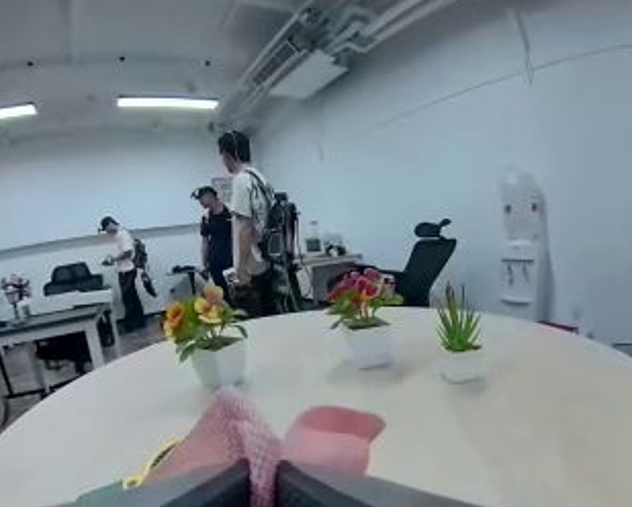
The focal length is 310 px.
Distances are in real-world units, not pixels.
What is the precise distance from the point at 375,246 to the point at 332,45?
224.0cm

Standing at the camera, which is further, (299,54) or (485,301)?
(299,54)

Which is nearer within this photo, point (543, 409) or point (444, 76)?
point (543, 409)

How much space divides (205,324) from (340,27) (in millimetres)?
3586

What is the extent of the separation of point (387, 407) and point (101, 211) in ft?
16.709

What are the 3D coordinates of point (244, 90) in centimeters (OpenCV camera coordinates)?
(-99.3, -247.0, 440.8)

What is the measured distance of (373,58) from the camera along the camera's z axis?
11.316 feet

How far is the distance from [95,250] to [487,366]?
5117 mm

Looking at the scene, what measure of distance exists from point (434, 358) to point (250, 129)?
19.470ft

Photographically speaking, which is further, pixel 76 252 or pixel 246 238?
pixel 76 252

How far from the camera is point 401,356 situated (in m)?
0.512

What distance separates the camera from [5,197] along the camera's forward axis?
3.216 meters

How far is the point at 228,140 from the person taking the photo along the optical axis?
1.924 metres

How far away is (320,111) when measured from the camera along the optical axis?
14.045ft

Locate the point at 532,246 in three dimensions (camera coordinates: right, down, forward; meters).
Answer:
(1.578, -0.098, 2.103)

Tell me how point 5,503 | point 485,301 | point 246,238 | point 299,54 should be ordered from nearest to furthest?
1. point 5,503
2. point 246,238
3. point 485,301
4. point 299,54

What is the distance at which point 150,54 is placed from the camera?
3306mm

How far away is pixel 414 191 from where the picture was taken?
321.0 cm

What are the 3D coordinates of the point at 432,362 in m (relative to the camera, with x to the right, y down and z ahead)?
(0.194, 0.171, 0.476)

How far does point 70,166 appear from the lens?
3.825m

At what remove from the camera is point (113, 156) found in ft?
13.850

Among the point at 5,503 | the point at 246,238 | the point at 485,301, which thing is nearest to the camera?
the point at 5,503

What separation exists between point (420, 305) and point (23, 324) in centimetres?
244.8
